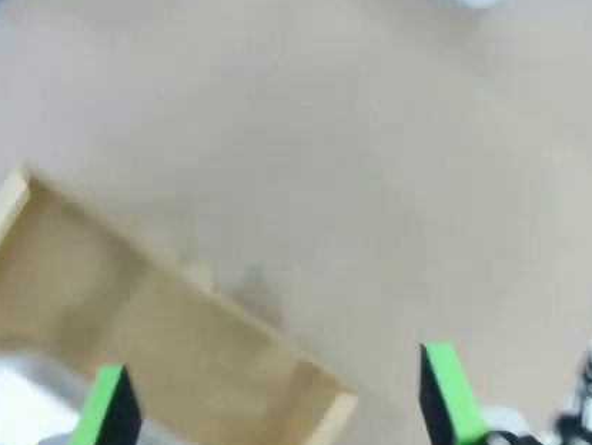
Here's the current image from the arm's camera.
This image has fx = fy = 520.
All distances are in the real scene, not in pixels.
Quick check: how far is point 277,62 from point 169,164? 4.4 inches
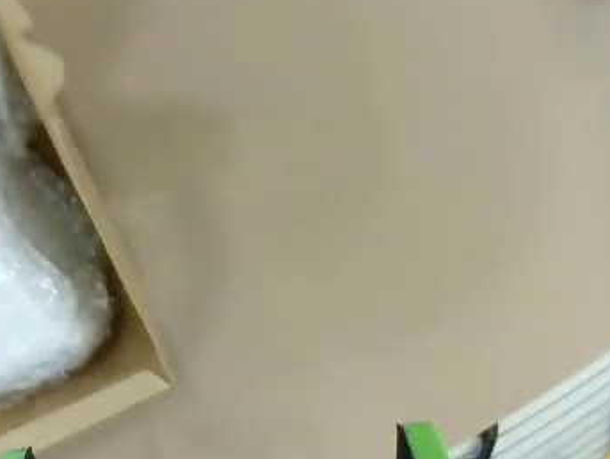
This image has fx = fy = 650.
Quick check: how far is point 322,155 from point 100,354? 5.7 inches
